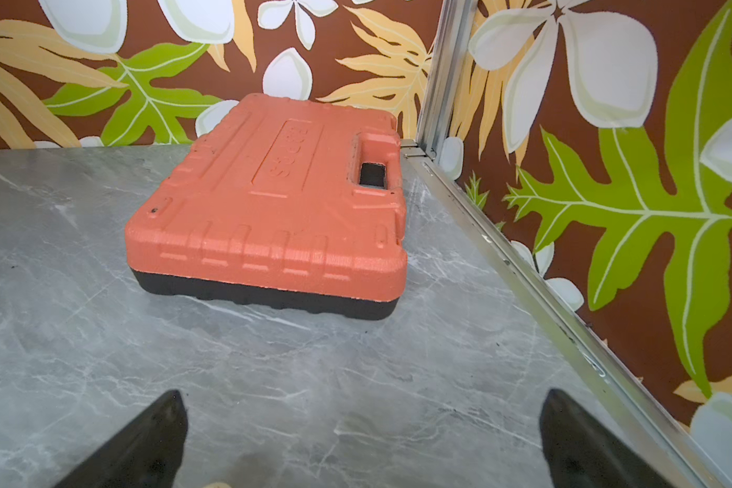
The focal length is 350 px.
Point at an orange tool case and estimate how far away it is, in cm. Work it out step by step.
Location: (272, 222)
Edge pixels: (159, 187), (405, 218)
Apparent size = sqrt((405 - 159)**2 + (218 - 187)**2) = 248 px
Actual size ~ 18.4 cm
Depth = focal length * actual size / apparent size = 350 * 18.4 / 248 = 26.0 cm
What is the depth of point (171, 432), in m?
0.090
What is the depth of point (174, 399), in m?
0.092
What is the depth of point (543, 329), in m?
0.272
